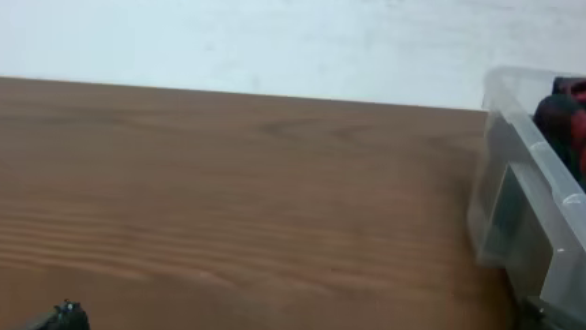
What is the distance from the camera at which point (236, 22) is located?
0.567 m

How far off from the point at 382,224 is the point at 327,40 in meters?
0.284

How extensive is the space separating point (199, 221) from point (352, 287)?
14.2 cm

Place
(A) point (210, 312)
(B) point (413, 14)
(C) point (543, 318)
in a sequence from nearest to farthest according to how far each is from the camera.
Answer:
(C) point (543, 318) < (A) point (210, 312) < (B) point (413, 14)

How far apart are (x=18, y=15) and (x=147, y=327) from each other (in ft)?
1.617

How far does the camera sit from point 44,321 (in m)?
0.080

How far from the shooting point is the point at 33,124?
1.672 feet

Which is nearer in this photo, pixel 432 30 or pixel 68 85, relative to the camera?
pixel 432 30

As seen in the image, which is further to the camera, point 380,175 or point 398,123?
point 398,123

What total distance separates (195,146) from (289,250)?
0.623ft

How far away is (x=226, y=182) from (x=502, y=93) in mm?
255

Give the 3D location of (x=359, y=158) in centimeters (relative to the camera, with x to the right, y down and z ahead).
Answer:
(7.2, -0.7, 48.6)

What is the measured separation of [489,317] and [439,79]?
1.212 ft

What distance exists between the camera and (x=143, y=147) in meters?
0.479

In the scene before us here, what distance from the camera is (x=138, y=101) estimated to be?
580 millimetres

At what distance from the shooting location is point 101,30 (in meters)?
0.579

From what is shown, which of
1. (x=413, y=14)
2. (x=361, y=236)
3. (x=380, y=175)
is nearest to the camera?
(x=361, y=236)

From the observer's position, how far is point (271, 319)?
297 mm

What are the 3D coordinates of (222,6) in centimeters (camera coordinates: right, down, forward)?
(-8.9, -20.0, 55.8)

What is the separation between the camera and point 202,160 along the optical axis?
0.464 m

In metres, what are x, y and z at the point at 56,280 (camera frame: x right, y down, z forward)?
(-0.170, 0.083, 0.314)

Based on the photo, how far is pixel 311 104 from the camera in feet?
1.983
